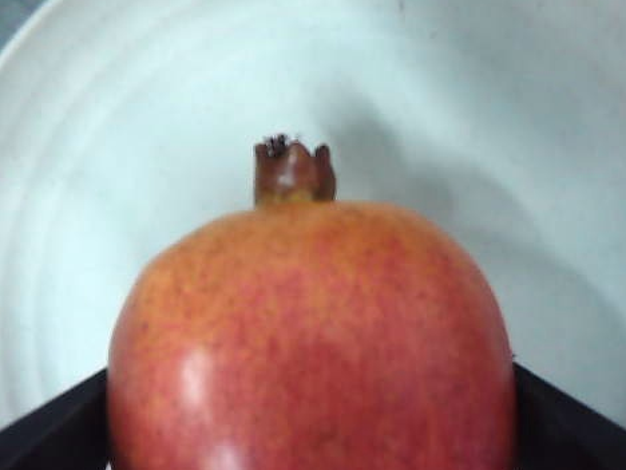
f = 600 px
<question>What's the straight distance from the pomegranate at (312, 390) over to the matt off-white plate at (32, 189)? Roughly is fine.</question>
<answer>0.11 metres</answer>
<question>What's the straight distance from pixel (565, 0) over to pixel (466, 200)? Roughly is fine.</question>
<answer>0.05 metres</answer>
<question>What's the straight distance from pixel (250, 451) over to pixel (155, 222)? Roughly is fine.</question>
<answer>0.09 metres</answer>
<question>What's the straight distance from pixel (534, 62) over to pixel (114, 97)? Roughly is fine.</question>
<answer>0.11 metres</answer>
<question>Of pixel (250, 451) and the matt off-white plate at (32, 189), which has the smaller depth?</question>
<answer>pixel (250, 451)</answer>
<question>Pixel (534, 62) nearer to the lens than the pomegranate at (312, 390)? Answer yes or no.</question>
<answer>no</answer>
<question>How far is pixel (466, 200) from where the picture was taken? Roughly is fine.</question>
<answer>0.15 metres</answer>
